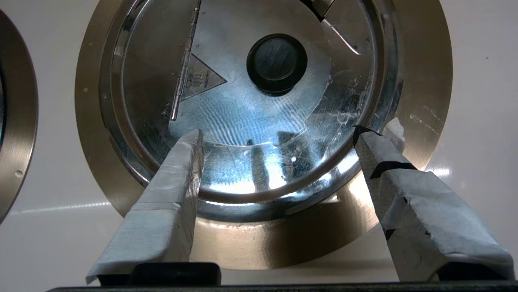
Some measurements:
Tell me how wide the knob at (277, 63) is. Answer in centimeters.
I'd say 4.2 cm.

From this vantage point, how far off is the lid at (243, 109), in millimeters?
The depth is 203 mm.

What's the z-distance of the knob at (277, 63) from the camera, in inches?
Depth: 7.3 in.

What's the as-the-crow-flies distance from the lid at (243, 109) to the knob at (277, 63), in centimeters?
It's about 4.3 cm.

